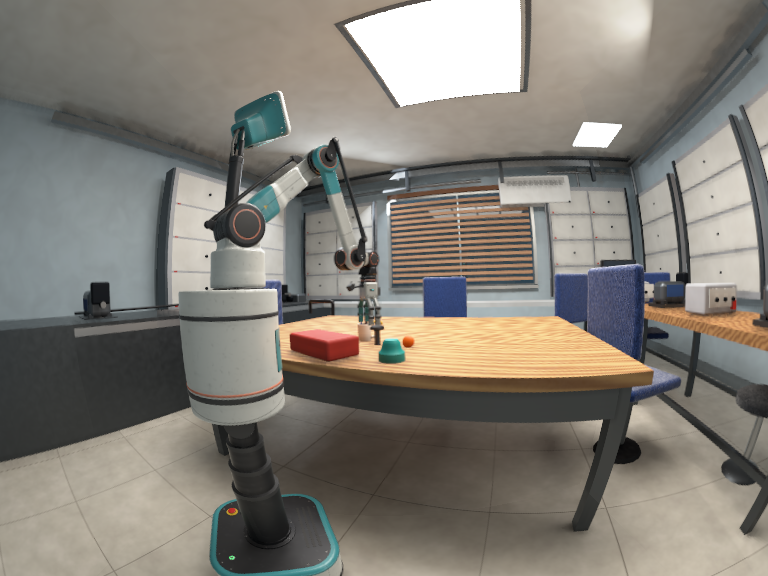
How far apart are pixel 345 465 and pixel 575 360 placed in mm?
1393

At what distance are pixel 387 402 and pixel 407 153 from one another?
4.105 meters

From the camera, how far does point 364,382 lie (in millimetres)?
1022

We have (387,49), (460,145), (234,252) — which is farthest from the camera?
(460,145)

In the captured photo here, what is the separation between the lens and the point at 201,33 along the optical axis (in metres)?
1.350

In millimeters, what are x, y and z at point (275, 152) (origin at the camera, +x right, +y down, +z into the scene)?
(-1655, -2066, 3882)

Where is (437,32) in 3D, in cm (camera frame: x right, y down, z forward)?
(43.4, -207.3, 168.1)

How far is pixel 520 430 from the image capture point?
1.788m

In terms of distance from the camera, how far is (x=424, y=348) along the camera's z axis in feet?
4.430

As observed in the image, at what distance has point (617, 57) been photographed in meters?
1.434

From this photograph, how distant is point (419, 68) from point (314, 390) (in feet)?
9.134

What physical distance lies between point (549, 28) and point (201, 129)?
3.968 m

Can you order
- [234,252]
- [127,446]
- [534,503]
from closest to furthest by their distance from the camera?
[234,252]
[534,503]
[127,446]

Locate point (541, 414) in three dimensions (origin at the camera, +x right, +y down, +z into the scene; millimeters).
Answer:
(536, 430, 822)

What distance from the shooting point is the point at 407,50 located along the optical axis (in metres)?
1.930

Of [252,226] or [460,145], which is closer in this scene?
[252,226]

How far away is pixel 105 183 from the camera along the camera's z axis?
2.138 metres

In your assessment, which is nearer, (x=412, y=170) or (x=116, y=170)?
(x=116, y=170)

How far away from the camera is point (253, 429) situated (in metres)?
0.688

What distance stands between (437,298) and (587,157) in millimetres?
3538

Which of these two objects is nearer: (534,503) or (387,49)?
(534,503)

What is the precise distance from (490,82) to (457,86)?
1.153ft

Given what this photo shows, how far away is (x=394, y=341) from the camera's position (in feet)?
3.684
